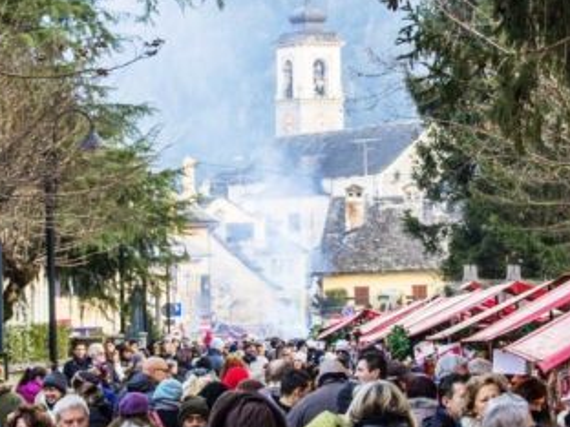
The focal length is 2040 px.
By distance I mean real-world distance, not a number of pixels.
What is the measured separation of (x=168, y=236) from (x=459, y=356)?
21983 mm

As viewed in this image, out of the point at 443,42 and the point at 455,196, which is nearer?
the point at 443,42

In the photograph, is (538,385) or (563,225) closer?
(538,385)

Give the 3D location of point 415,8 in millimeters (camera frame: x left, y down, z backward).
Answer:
(-1035, -1629, -16168)

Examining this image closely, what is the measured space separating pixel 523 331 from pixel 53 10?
14.2m

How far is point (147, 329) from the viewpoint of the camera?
5824 centimetres

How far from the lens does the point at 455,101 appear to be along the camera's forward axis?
1511 cm

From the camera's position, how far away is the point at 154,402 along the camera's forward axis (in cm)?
1643

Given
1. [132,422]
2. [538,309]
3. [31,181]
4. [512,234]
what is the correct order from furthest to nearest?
[512,234], [31,181], [538,309], [132,422]

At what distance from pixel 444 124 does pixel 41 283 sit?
34.5m

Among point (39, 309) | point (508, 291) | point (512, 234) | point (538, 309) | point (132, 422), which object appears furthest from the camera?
point (39, 309)

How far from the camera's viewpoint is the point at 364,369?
614 inches

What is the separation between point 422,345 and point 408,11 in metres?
17.2

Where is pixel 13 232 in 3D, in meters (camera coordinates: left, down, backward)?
(5.61, 0.40, -42.03)

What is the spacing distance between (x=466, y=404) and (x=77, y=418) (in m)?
2.54

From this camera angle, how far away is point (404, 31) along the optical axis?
52.6 feet

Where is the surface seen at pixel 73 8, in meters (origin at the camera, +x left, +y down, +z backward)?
(3.61, -3.51, -34.77)

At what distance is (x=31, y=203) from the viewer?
4005 centimetres

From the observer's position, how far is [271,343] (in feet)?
207

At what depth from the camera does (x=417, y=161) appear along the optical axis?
54.9 m

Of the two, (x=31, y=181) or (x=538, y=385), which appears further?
(x=31, y=181)

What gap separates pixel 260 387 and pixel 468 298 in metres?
13.5

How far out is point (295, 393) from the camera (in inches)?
603
